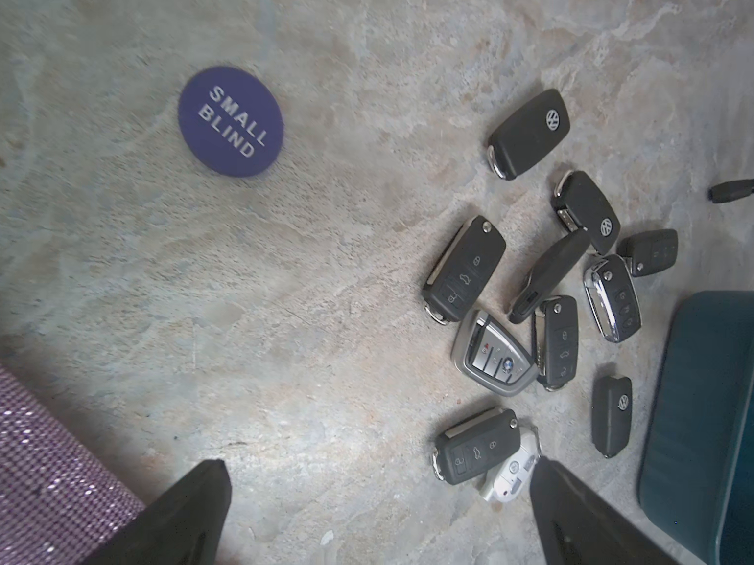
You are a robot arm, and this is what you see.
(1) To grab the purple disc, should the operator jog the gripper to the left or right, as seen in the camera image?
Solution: left
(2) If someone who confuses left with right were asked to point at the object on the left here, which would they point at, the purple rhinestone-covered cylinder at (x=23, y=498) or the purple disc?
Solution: the purple disc
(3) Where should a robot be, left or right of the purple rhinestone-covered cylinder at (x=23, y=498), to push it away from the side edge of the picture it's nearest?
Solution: left
